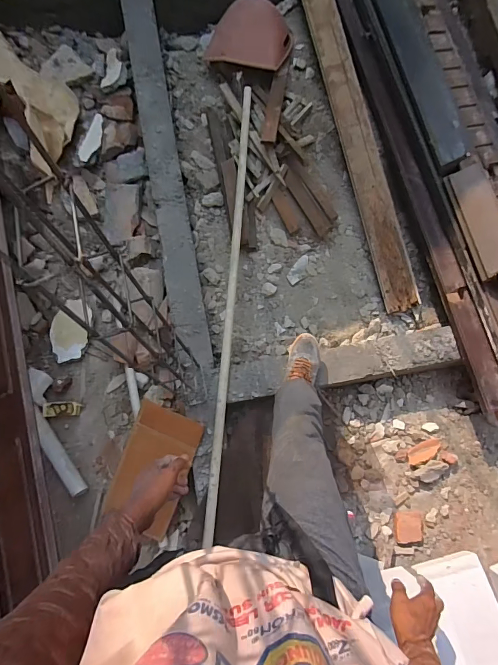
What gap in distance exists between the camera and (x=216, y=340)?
5.149 ft

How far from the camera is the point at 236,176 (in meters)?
1.661

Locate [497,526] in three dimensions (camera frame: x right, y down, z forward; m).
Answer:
(1.022, 0.798, 1.446)

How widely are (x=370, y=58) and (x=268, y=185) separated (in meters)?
0.688

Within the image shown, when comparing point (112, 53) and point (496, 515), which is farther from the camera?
point (112, 53)

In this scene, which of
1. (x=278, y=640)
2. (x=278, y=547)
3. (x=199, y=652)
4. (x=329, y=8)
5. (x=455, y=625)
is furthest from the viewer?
(x=329, y=8)

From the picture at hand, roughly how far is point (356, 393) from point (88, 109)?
1.820 meters

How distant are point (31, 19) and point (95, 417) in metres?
1.949

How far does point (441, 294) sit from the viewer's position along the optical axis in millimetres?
1450

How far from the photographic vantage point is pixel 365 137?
1.680 m

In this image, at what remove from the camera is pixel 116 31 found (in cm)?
220.0

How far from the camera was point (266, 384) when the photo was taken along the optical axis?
4.509ft

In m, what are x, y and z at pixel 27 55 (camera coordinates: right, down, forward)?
(-1.034, -1.294, 2.010)

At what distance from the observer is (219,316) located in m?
1.591

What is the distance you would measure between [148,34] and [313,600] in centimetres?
231.0

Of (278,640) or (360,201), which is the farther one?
(360,201)

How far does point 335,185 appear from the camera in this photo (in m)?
1.753

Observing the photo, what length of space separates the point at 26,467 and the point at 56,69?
1.845 metres

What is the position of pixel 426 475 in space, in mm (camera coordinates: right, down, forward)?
(719, 580, 1457)

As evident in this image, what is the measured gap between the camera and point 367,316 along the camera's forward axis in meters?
1.575

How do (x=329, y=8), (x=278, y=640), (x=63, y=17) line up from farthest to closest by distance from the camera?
(x=63, y=17)
(x=329, y=8)
(x=278, y=640)

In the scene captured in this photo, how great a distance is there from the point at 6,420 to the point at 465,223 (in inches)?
64.93

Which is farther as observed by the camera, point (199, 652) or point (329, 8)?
point (329, 8)
